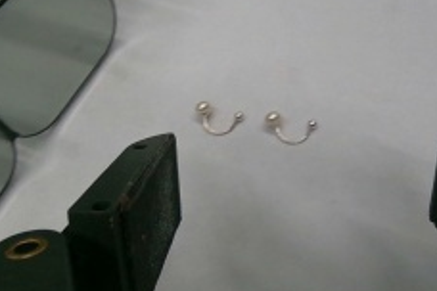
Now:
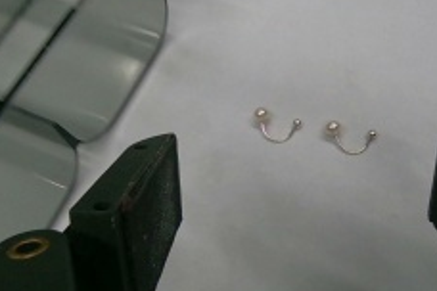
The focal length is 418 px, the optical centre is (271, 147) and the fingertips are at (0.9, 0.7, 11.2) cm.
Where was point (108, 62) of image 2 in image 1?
[56, 64]
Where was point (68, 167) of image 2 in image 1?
[4, 162]
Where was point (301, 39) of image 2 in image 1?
[246, 39]
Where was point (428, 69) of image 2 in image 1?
[368, 64]
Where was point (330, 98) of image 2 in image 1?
[271, 92]
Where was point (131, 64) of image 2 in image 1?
[79, 66]
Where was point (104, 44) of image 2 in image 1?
[52, 48]
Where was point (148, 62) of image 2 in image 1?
[96, 64]
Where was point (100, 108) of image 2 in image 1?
[46, 105]
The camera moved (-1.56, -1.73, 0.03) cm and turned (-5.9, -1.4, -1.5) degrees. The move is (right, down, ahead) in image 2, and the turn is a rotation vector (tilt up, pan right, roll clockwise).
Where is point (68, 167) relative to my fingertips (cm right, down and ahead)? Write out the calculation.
Same point in image 1: (4, 162)
Lens distortion: small
With the camera's turn undone = (4, 162) rotated by (5.9, 1.4, 1.5) degrees = (18, 112)
Disparity in y = 112 − 167 = -55 px
Pixels from centre = 112 − 147 = -35 px
Depth = (focal length × move down − pixels from centre × move ahead) / disparity = (418 × (-1.73) − (-35) × 0.03) / (-55) = (-723.14 − (-1.05)) / (-55) = -722.09 / (-55) = 13.1 cm
Right of the camera = (x − centre x) × depth / focal length = (68 − 271) × 13.1 / 418 = -6.4 cm
Down from the camera = (y − centre y) × depth / focal length = (167 − 147) × 13.1 / 418 = 0.6 cm
Offset = (right, down, depth) − fingertips = (-6.4, 0.6, 13.1) − (0.9, 0.7, 11.2) = (-7.3, -0.1, 1.9) cm
Would closing now pinch that exact spot? no
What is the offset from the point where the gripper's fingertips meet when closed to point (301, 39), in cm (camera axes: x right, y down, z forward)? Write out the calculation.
Same point in image 1: (246, 39)
Lens distortion: small
With the camera's turn undone = (246, 39) rotated by (5.9, 1.4, 1.5) degrees = (259, -9)
Disparity in y = -9 − 39 = -48 px
Pixels from centre = -9 − 147 = -156 px
Depth = (focal length × move down − pixels from centre × move ahead) / disparity = (418 × (-1.73) − (-156) × 0.03) / (-48) = (-723.14 − (-4.68)) / (-48) = -718.46 / (-48) = 15.0 cm
Right of the camera = (x − centre x) × depth / focal length = (301 − 271) × 15.0 / 418 = 1.1 cm
Down from the camera = (y − centre y) × depth / focal length = (39 − 147) × 15.0 / 418 = -3.9 cm
Offset = (right, down, depth) − fingertips = (1.1, -3.9, 15.0) − (0.9, 0.7, 11.2) = (0.2, -4.6, 3.8) cm
Would closing now pinch that exact spot? no
